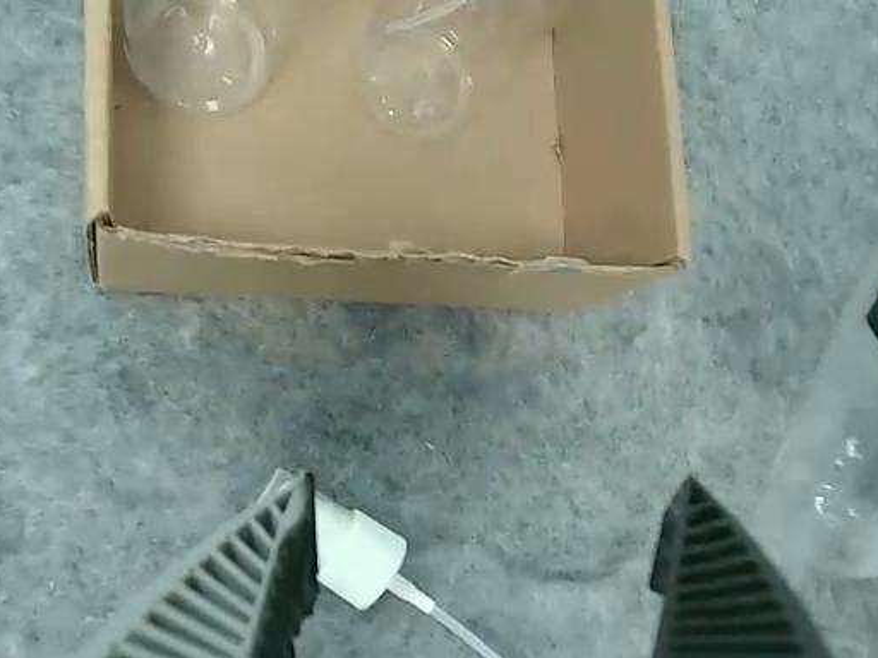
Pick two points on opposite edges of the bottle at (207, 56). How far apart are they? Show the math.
Real size ~ 4.6 cm
Opposite edges: (127, 56), (276, 56)
Apparent size = 276 - 127 = 149 px
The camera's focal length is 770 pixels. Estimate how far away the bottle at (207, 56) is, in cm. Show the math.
Depth = focal length * real size / apparent size = 770 * 4.6 / 149 = 23.8 cm
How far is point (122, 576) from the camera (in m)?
0.21
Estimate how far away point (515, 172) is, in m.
0.27
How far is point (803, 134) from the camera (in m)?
0.30
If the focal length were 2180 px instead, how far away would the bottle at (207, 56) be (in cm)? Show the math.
Depth = focal length * real size / apparent size = 2180 * 4.6 / 149 = 67.3 cm
